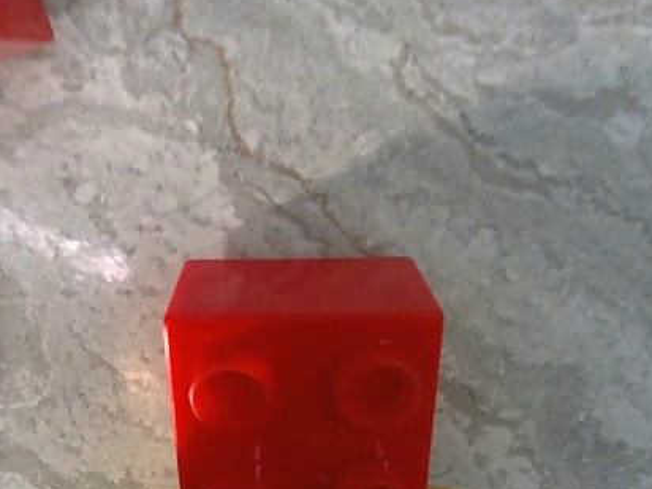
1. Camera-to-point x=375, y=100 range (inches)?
3.2
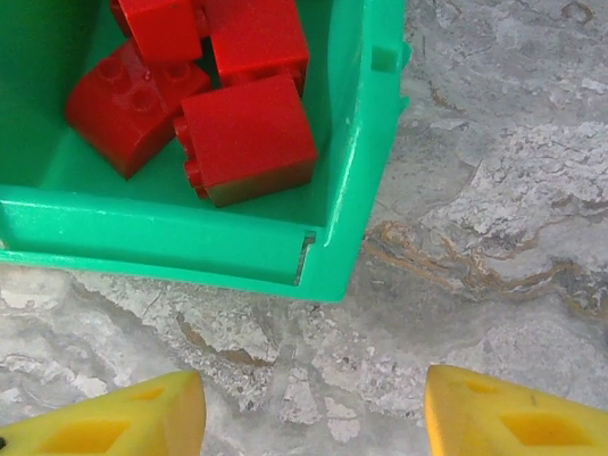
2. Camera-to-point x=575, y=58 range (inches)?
7.7
